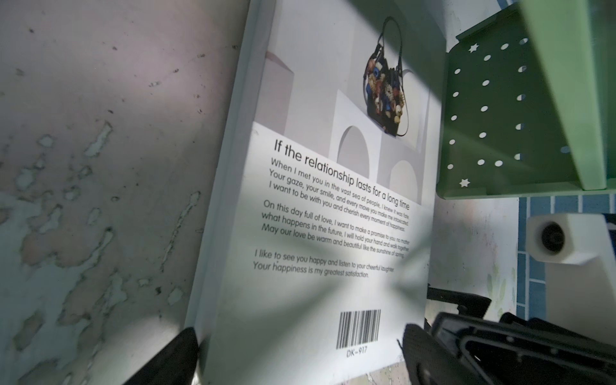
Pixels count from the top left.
Q1. Report the distance the large white LOEWE book lies ahead of the fingertips along the gripper's heading.
A1. 1.0 inches

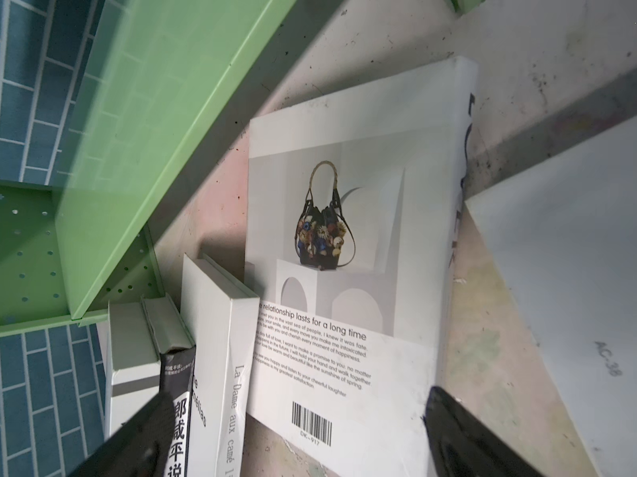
Q2. Report the distance the white book @ [218, 303] lies ahead of the fingertips along the gripper's heading.
A2. 5.3 inches

